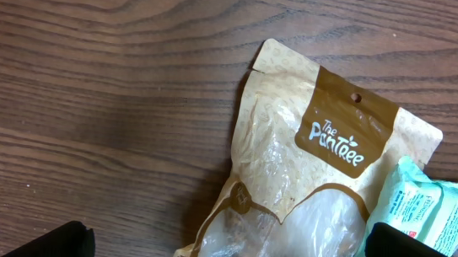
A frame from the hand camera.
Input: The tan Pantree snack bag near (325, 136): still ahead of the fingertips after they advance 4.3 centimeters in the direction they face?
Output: yes
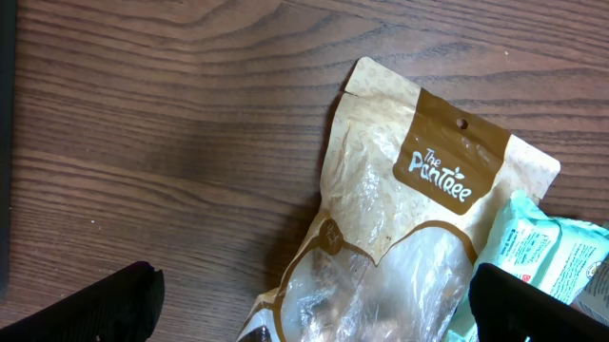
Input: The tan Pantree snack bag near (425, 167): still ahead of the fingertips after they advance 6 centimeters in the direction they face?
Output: yes
